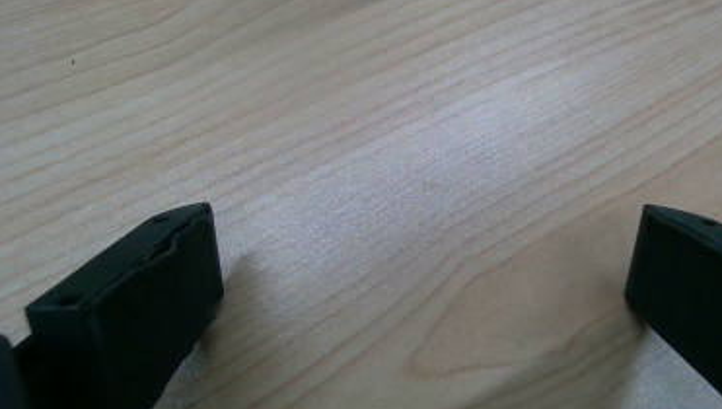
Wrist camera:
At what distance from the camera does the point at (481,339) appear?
Roughly 9cm.
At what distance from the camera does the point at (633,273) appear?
Roughly 8cm.
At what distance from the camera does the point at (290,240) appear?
Roughly 10cm.
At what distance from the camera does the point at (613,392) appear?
Roughly 9cm.
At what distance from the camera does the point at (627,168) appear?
Roughly 11cm.
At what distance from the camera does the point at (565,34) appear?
Roughly 13cm.
